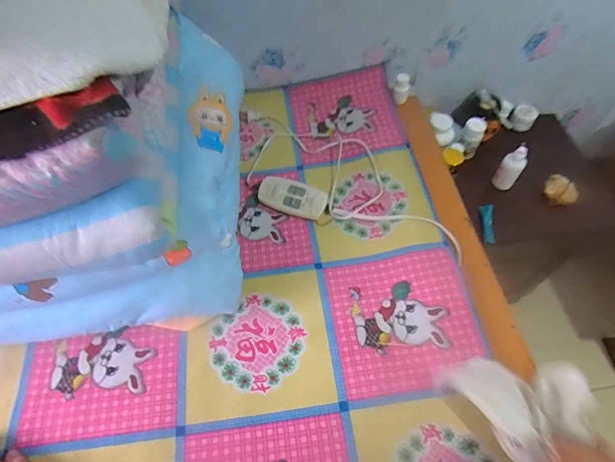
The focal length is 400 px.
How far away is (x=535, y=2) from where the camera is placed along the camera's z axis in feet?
2.41

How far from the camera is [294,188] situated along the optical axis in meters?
0.69

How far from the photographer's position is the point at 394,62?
0.80 metres

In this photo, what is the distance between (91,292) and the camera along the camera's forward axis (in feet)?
1.56

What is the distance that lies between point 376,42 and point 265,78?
8.83 inches

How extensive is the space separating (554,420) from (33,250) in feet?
2.04

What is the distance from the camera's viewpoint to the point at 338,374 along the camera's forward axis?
55.5cm

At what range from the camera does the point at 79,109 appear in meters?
0.29

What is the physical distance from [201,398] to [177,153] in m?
0.33

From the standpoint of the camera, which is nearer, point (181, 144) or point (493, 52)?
point (181, 144)

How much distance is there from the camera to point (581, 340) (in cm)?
120.0

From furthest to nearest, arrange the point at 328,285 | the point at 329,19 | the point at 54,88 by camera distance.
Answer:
the point at 329,19 → the point at 328,285 → the point at 54,88

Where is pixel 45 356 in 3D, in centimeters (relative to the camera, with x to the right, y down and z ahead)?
(-37.3, 17.9, 56.2)

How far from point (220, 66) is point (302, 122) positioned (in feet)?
0.94

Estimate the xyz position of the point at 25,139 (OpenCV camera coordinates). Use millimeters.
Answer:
(-219, -71, 308)

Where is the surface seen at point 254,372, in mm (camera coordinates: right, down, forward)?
(-75, 199, 556)

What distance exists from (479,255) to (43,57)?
620 millimetres

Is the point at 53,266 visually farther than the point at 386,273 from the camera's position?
No

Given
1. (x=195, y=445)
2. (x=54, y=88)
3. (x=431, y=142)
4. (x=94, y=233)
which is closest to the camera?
(x=54, y=88)

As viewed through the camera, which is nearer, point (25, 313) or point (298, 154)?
point (25, 313)

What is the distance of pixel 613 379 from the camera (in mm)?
1155

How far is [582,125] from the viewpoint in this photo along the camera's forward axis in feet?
3.44

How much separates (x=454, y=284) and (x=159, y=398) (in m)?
0.46
